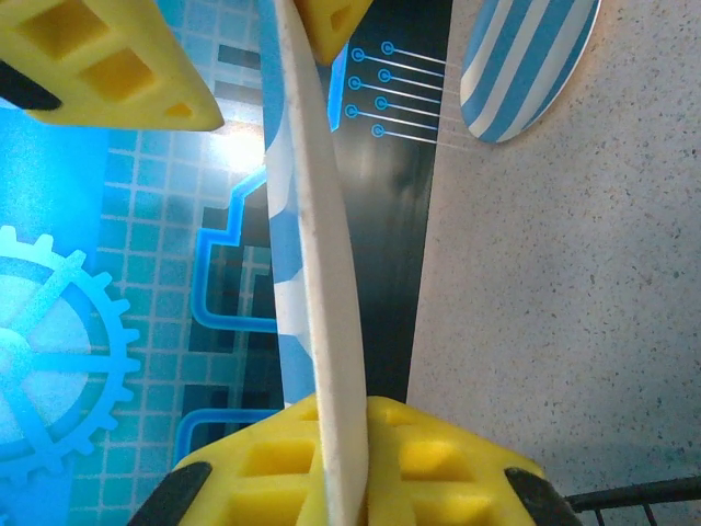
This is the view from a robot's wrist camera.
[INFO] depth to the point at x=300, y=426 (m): 0.075
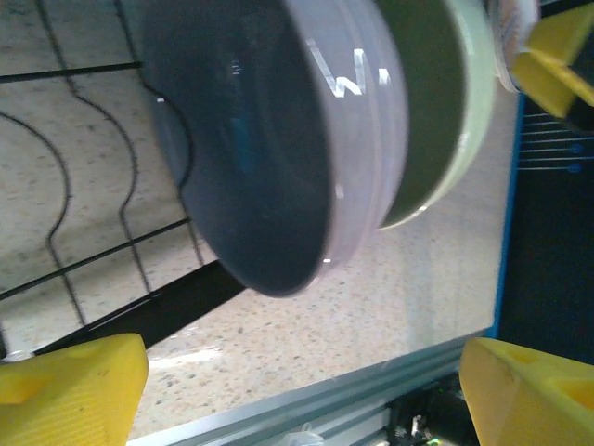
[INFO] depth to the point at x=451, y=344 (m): 0.571
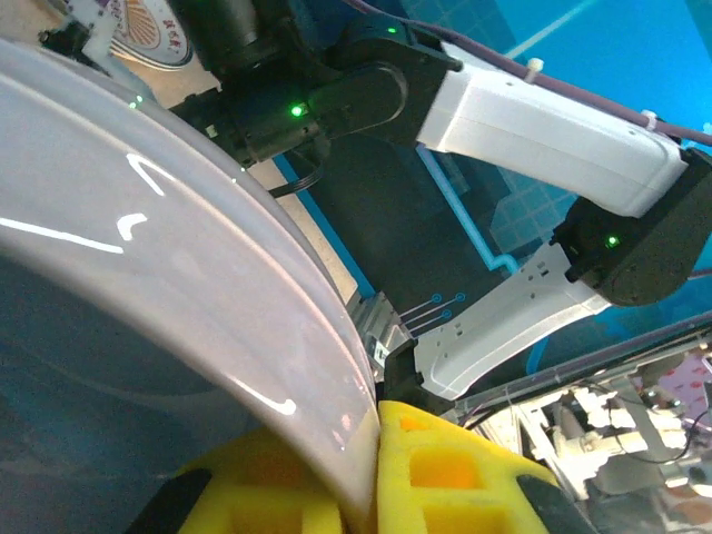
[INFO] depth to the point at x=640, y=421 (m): 0.740
